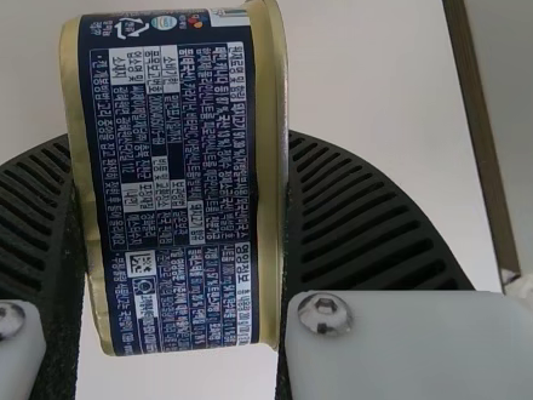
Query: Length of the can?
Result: 77 millimeters
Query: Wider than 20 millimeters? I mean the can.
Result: Yes
